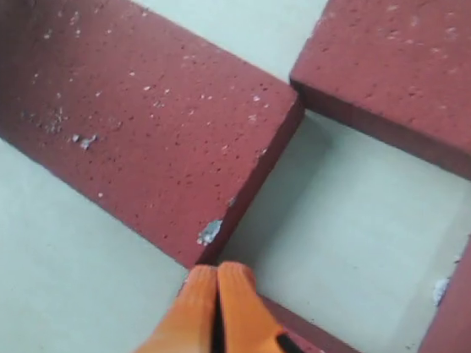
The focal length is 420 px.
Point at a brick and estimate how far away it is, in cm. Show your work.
Pixel: (193, 126)
Edges: (59, 176), (160, 17)
Size in the image = √((160 - 59)² + (176 - 17)²) = 188 px
Actual size ≈ 11.3 cm
Depth = focal length × actual size / size in the image = 420 × 11.3 / 188 = 25.2 cm
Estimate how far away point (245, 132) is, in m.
0.23
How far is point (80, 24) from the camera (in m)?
0.26
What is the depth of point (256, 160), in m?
0.23
